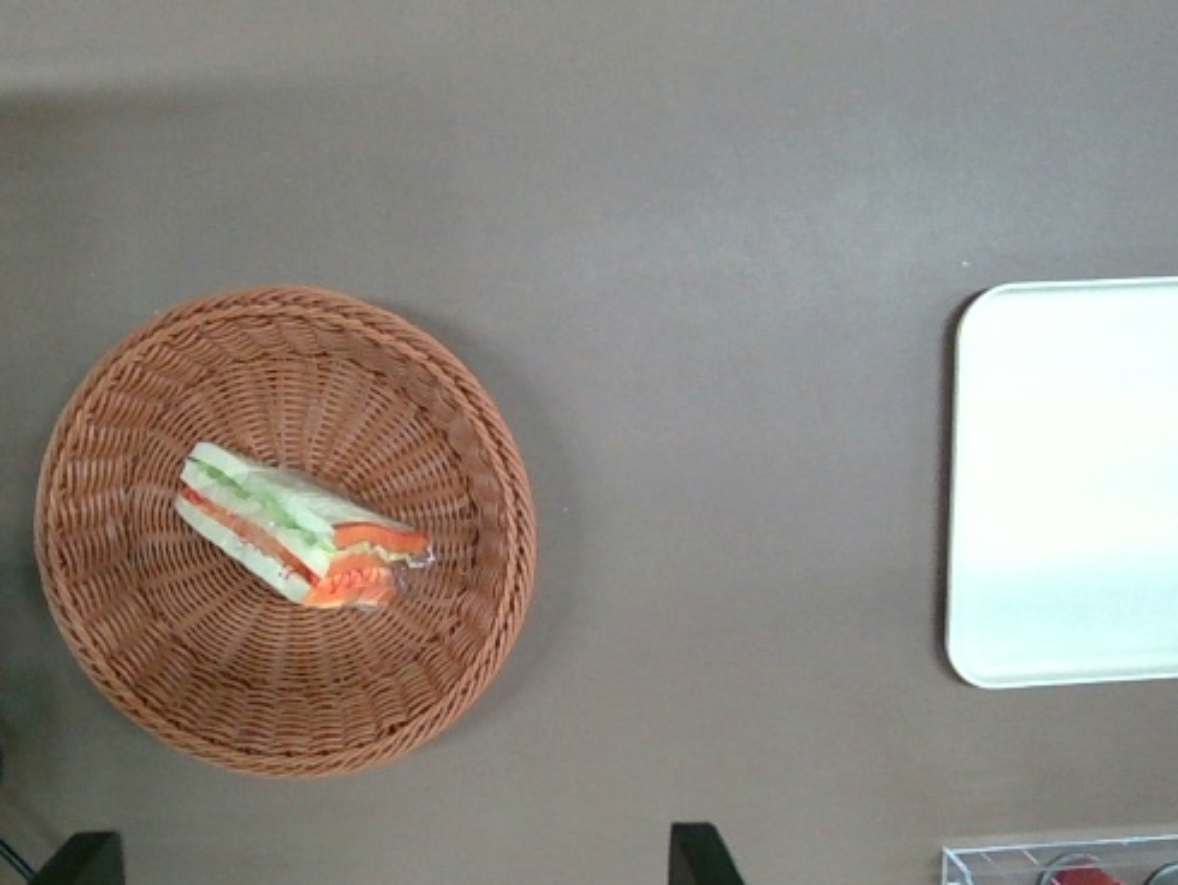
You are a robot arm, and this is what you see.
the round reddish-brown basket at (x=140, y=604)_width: 29.4cm
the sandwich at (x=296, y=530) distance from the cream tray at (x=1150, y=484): 54.4cm
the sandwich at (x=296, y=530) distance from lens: 48.7cm
